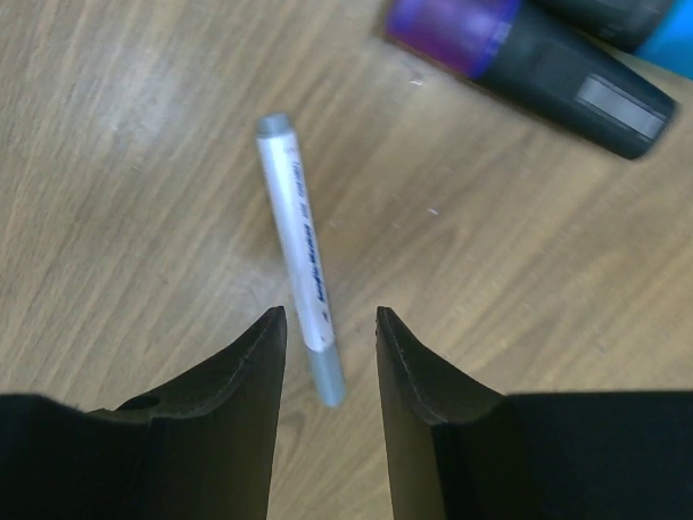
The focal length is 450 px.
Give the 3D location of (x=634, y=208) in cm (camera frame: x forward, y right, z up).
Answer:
(17.9, 11.7, 2.1)

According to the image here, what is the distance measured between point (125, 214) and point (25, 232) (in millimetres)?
39

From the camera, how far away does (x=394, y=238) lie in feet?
0.579

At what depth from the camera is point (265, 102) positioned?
6.03 inches

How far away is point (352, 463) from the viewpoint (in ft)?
0.735

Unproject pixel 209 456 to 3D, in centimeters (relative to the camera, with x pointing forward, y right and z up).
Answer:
(6.7, -2.0, -3.0)

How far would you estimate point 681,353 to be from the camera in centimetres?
21.1

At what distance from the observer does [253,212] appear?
16.8cm

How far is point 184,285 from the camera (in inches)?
7.02

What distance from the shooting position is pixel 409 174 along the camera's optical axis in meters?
0.167

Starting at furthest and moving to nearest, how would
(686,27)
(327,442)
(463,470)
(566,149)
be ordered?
(327,442), (566,149), (686,27), (463,470)

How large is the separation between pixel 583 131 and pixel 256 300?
0.451ft

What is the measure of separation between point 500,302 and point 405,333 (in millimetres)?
91

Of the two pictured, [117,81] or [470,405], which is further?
[117,81]

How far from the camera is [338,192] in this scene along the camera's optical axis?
0.168 m

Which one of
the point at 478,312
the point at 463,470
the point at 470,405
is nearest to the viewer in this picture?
the point at 463,470

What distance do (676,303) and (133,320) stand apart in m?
0.237

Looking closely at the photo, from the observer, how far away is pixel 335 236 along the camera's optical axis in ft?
0.573

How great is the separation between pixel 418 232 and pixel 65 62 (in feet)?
0.444

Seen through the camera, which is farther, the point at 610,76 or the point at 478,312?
the point at 478,312

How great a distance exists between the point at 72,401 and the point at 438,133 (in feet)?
0.632

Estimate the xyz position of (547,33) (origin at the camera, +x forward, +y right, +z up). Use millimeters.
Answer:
(137, 63, 70)

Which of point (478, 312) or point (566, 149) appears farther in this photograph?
point (478, 312)
